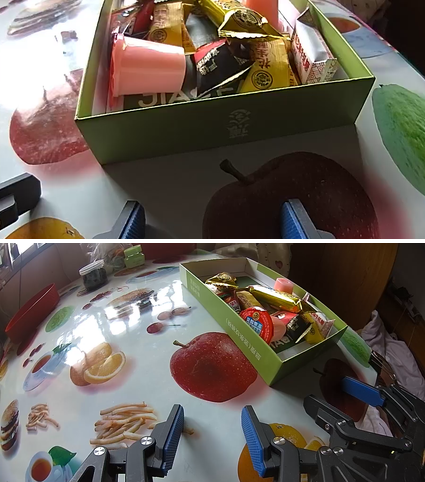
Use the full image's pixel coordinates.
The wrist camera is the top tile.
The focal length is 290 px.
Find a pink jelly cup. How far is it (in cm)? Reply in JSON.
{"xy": [144, 68], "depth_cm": 15.0}
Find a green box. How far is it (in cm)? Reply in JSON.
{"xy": [226, 127], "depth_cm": 13.9}
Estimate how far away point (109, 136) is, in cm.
13.0
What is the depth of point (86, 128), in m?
0.122
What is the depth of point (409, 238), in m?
0.113
